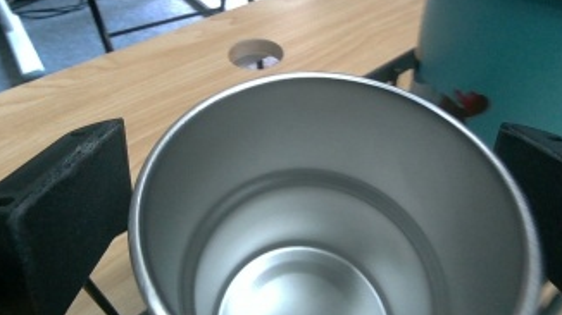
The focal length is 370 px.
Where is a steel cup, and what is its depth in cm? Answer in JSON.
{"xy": [330, 202], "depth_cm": 10.1}
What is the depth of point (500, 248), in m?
0.067
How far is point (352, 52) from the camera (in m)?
0.338
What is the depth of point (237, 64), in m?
0.327
